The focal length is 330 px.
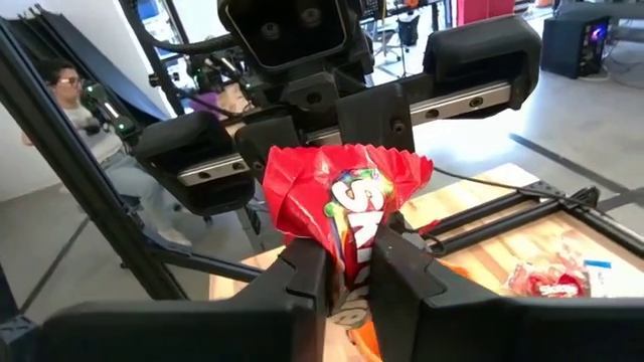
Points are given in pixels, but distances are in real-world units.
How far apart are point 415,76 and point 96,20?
4292 mm

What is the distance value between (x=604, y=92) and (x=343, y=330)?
320.0 cm

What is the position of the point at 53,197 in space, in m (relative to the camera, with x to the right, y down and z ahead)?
(-2.865, 0.200, 3.487)

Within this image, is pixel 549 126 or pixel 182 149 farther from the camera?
pixel 549 126

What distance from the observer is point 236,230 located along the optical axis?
213.5cm

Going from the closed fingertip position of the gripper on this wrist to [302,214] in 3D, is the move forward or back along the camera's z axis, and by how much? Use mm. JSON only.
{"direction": "back", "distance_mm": 24}

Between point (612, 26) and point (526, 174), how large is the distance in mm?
3450

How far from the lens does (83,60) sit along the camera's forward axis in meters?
3.15

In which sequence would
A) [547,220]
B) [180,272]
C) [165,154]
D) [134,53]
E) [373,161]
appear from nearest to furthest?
1. [373,161]
2. [165,154]
3. [180,272]
4. [547,220]
5. [134,53]

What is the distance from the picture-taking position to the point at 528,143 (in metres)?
2.29

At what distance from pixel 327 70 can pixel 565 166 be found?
7.765 feet

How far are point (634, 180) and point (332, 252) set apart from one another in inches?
93.88

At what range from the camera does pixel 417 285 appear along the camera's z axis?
6.3cm

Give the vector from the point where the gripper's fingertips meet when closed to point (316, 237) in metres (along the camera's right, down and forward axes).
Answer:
(-0.012, -0.003, -0.024)

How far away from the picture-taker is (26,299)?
2.10m

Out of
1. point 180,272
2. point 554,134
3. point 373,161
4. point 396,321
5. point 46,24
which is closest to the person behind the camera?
point 396,321

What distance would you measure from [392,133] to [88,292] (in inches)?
98.82

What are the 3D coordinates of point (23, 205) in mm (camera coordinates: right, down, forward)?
(-3208, 288, 3508)

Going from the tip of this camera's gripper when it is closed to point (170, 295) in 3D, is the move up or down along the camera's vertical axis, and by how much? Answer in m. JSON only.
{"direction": "down", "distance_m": 0.158}

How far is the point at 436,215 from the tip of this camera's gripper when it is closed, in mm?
646

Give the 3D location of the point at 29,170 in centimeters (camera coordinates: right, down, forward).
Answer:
(-304.8, -9.0, 340.1)

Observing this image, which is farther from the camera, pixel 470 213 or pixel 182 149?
pixel 470 213

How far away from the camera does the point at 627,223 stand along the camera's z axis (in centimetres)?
154.3

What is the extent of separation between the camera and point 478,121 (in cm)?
274.5

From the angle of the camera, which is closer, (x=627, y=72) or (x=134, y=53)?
(x=627, y=72)

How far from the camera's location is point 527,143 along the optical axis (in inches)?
90.21

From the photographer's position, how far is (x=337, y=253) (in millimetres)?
82
